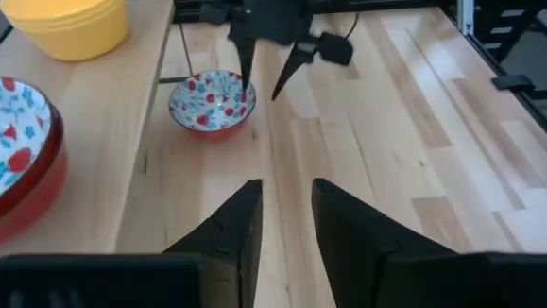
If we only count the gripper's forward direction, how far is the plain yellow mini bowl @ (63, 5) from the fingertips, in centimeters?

22.5cm.

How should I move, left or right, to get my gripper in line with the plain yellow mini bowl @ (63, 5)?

Left.

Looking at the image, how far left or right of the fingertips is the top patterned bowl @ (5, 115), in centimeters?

19.4cm to the left.

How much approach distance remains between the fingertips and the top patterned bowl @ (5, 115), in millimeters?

112mm.

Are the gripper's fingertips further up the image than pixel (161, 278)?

Yes.

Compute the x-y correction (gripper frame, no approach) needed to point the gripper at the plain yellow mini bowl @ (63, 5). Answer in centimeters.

20.4cm to the left / 7.9cm up.

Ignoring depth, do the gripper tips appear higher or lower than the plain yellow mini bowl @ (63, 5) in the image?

Lower.

